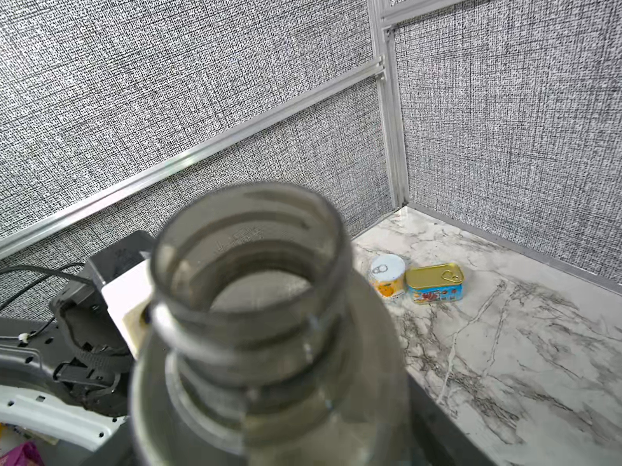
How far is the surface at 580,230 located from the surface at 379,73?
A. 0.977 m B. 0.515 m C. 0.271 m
B. 0.515 m
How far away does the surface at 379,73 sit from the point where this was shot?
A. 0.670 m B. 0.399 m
A. 0.670 m
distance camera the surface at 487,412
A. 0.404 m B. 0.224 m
A. 0.404 m
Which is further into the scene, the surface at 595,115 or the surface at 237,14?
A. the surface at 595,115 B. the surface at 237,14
B. the surface at 237,14
